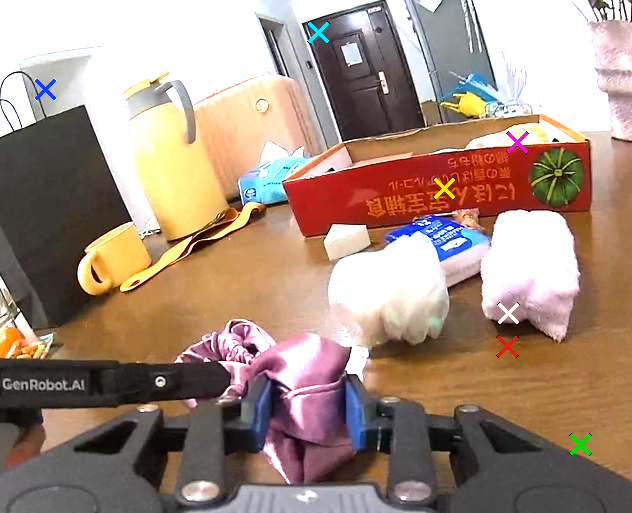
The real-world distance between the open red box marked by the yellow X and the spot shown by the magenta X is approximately 152 millimetres.
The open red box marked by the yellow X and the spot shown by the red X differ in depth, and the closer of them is the spot shown by the red X.
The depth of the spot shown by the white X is 176 millimetres.
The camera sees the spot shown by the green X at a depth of 106 millimetres.
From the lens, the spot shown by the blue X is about 3106 millimetres away.
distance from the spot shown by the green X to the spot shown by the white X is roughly 84 millimetres
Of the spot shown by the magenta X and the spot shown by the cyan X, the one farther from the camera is the spot shown by the cyan X.
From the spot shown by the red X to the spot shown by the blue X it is 4934 millimetres.
